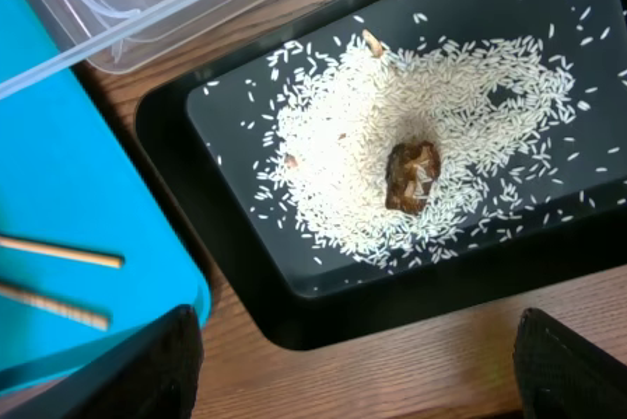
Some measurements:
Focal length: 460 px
[request] Would you need to slide right to line up with the black tray located at x=318, y=306?
[reply] No
[request] What's the distance from my viewpoint to the black tray located at x=318, y=306?
[reply] 32.3 centimeters
